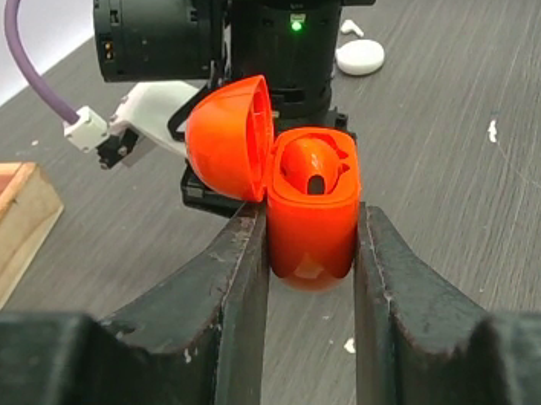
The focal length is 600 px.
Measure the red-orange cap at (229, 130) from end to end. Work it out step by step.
Actual span ≈ 2.6 cm
Opposite edges: (229, 84), (229, 196)
Span in pixels = 196 - 84 = 112 px
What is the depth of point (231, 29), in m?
0.301
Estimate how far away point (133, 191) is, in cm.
52.7
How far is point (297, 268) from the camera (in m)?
0.132
